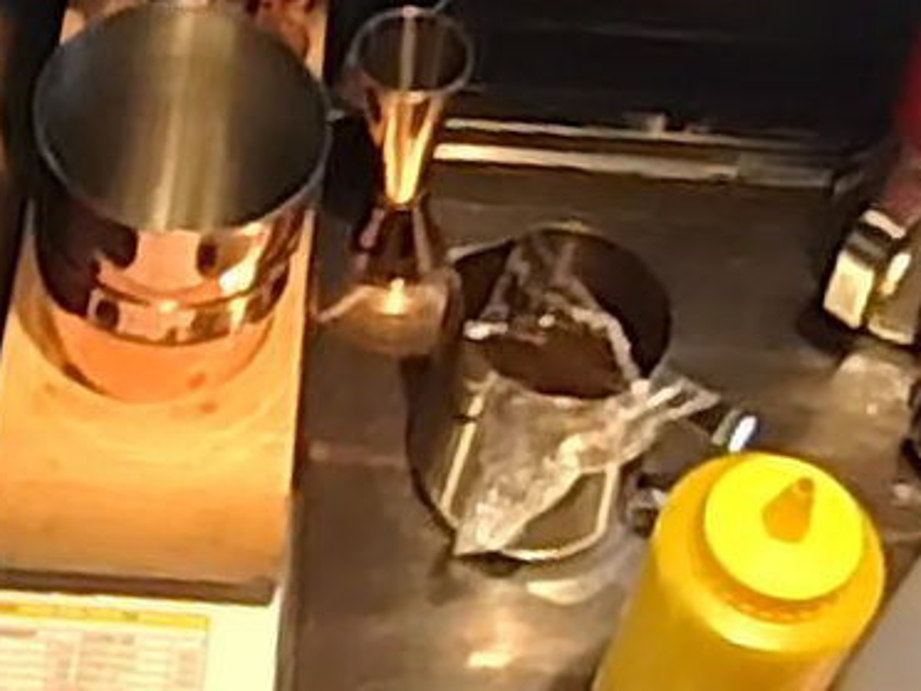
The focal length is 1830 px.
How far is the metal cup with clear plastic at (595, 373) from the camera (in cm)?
68.7
